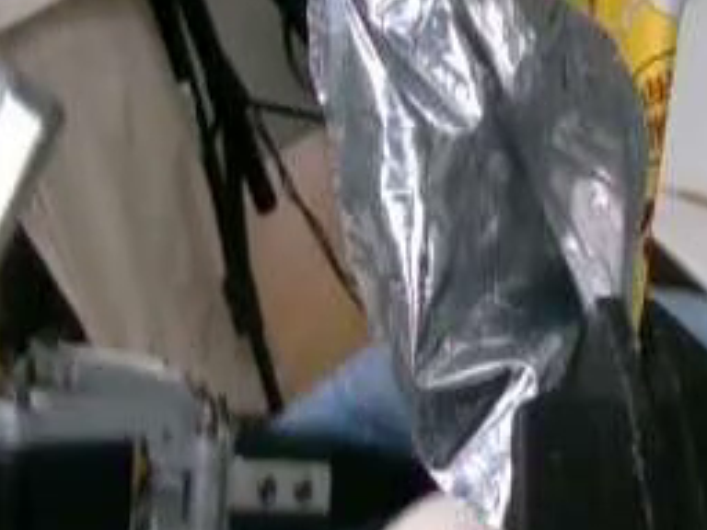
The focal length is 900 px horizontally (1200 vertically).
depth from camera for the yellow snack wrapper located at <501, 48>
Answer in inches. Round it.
About 5 in
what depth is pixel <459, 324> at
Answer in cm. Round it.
About 13 cm
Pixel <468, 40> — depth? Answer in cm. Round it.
About 13 cm
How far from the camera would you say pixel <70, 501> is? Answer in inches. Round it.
About 8 in
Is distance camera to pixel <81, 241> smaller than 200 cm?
Yes
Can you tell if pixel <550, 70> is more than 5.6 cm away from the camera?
Yes
